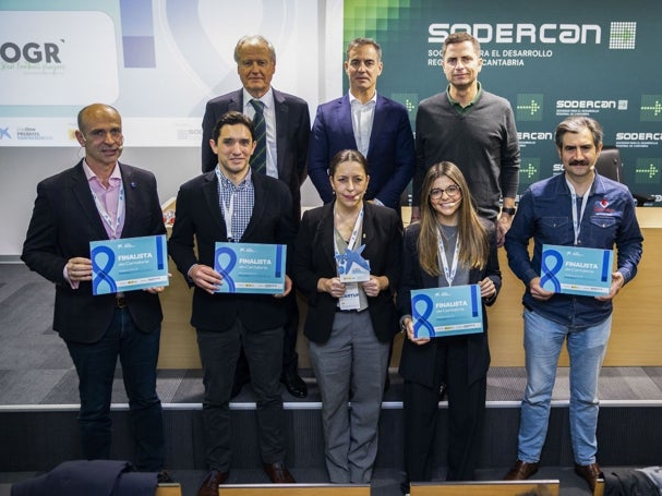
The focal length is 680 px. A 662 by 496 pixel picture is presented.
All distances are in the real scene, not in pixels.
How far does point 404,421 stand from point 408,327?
749mm

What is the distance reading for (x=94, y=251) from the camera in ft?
8.63

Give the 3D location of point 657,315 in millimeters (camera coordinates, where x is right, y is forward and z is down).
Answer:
(1774, 3702, 368)

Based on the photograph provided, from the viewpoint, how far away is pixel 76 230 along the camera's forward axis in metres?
2.68

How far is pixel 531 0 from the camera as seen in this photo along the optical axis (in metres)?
5.49

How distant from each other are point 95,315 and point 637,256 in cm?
222

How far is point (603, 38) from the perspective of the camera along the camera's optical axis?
5.56 meters

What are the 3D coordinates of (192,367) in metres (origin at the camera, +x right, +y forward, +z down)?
(-0.77, 3.83, 0.67)

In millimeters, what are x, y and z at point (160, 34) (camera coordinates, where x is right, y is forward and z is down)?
(-1373, 5538, -1726)

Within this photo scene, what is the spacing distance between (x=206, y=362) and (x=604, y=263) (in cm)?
170

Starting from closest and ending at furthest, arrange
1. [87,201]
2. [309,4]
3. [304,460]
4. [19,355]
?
[87,201] < [304,460] < [19,355] < [309,4]

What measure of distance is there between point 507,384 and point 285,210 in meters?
1.59

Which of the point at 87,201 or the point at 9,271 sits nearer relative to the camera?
the point at 87,201

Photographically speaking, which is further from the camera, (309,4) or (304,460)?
(309,4)

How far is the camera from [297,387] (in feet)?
11.3

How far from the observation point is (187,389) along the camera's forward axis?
3.58 meters

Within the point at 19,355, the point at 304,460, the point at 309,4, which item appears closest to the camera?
the point at 304,460

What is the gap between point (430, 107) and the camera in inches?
125

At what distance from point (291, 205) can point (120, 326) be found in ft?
2.83

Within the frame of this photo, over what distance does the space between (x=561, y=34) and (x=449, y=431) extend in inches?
152

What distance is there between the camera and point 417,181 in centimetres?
328

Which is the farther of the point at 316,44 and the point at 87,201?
the point at 316,44

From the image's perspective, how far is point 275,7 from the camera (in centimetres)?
548
